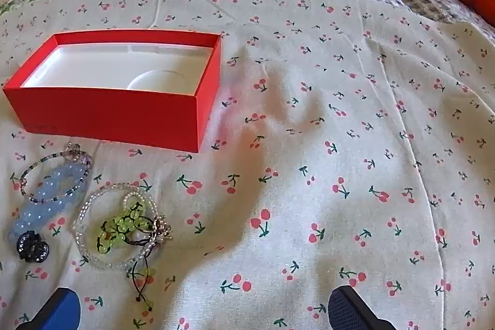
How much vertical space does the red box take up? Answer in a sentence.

It stands 5.7 cm high.

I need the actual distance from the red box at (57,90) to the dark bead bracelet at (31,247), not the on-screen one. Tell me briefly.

11.9 cm or so.

